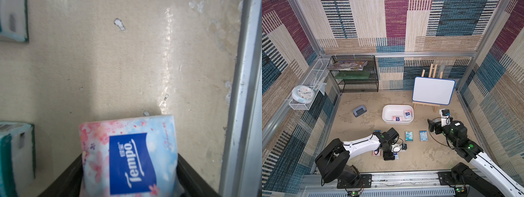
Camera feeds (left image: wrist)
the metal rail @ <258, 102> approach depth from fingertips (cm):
3
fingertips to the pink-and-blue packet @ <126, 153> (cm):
3
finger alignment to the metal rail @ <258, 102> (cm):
13 to the right / 3 up
